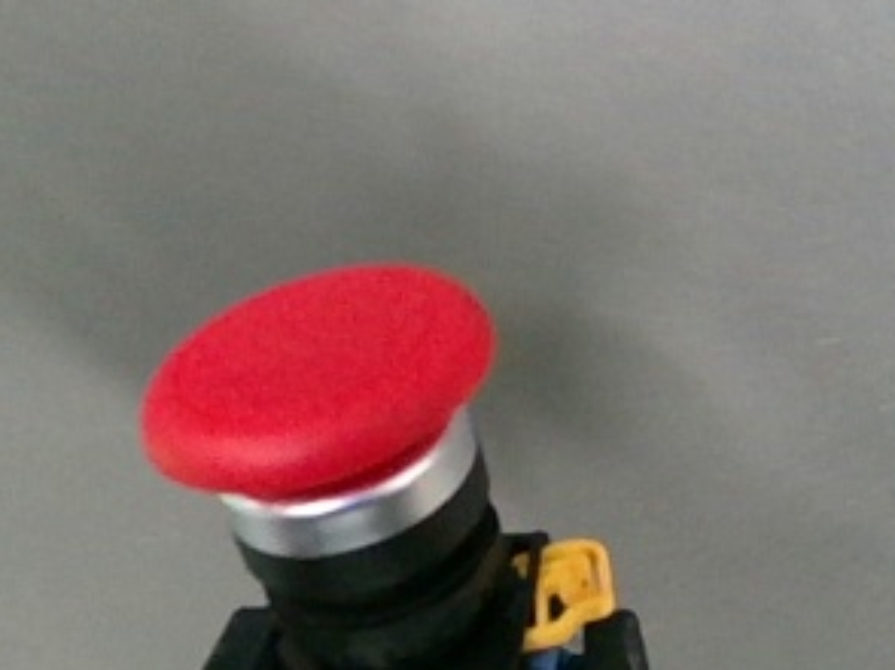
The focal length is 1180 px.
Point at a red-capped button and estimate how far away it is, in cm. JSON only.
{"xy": [324, 382], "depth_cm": 12.4}
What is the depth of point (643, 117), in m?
0.17
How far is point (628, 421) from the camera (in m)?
0.19
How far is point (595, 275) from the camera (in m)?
0.18
